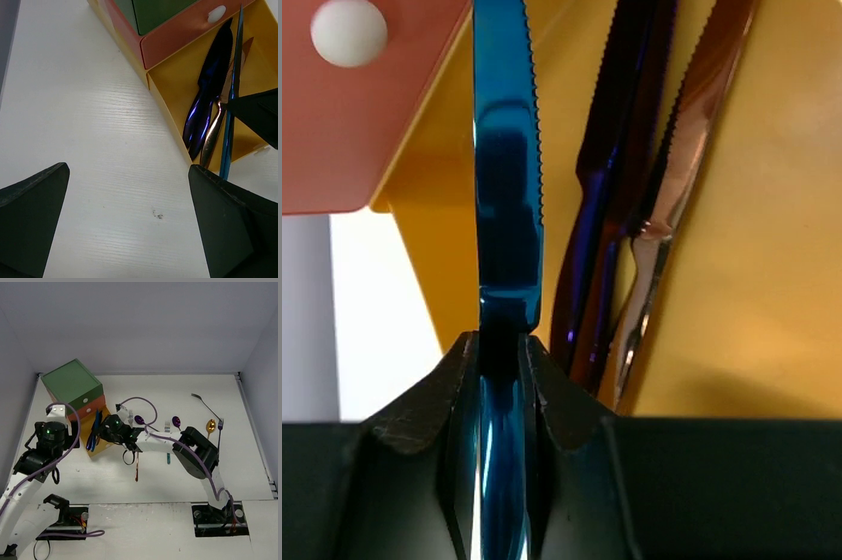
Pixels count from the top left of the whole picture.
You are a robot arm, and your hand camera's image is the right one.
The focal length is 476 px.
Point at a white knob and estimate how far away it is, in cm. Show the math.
Position in the image: (350, 30)
Edges: (310, 32), (387, 32)
Size in pixels = 387 − 310 = 77 px
Actual size ≈ 2.2 cm
Depth = focal length × actual size ÷ size in pixels = 476 × 2.2 ÷ 77 = 13.6 cm
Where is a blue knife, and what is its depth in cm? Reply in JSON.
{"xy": [506, 173], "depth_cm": 13.5}
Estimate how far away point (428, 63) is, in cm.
16.1
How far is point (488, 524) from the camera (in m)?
0.12
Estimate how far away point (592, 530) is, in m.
0.04
